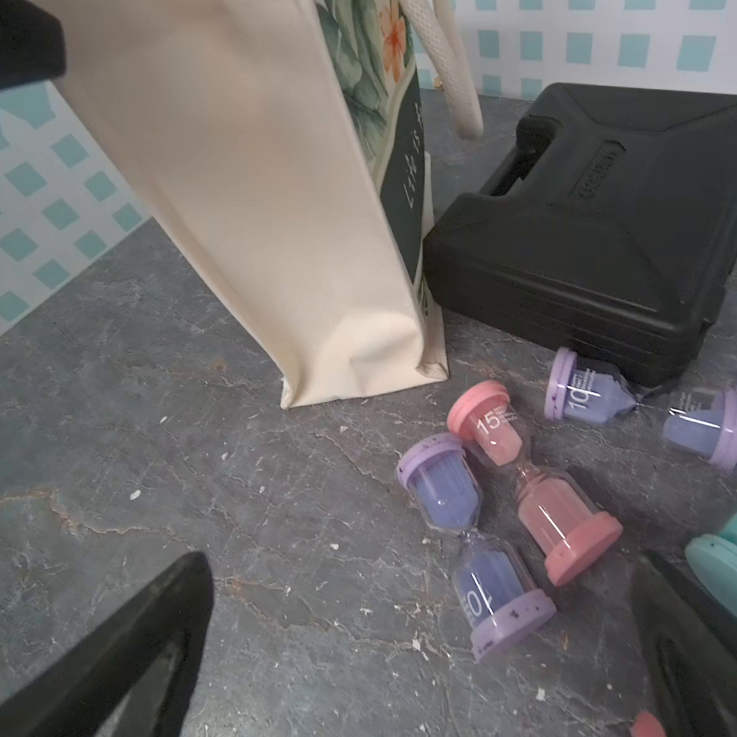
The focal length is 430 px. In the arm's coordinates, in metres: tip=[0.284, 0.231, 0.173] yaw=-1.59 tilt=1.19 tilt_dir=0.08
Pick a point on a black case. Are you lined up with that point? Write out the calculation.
Black case: at (583, 256)
Where the gripper would land if lowered vertically: (497, 672)
Gap right in the image ≈ 0.082 m
Gap up in the image ≈ 0.194 m
Image right, in the arm's axes = (cos(yaw), sin(yaw)) = (cos(-1.59), sin(-1.59)) = (-0.019, -1.000)
Image up, in the arm's axes = (-sin(yaw), cos(yaw)) = (1.000, -0.019)
Move = gap right · image right + gap up · image up = 0.082 · (-0.019, -1.000) + 0.194 · (1.000, -0.019) = (0.192, -0.086) m
Target = tip + move = (0.284, 0.231) + (0.192, -0.086) = (0.476, 0.145) m
Length of the move = √(0.192² + (-0.086)²) = 0.210 m
Lined up (within 0.02 m)? 0.210 ≥ 0.02, so no
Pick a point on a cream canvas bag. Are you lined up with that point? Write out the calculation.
Cream canvas bag: at (238, 83)
Where the gripper would land if lowered vertically: (497, 672)
Gap right in the image ≈ -0.068 m
Gap up in the image ≈ 0.168 m
Image right, in the arm's axes = (cos(yaw), sin(yaw)) = (cos(-1.59), sin(-1.59)) = (-0.019, -1.000)
Image up, in the arm's axes = (-sin(yaw), cos(yaw)) = (1.000, -0.019)
Move = gap right · image right + gap up · image up = -0.068 · (-0.019, -1.000) + 0.168 · (1.000, -0.019) = (0.169, 0.065) m
Target = tip + move = (0.284, 0.231) + (0.169, 0.065) = (0.453, 0.296) m
Length of the move = √(0.169² + 0.065²) = 0.181 m
Lined up (within 0.02 m)? 0.181 ≥ 0.02, so no
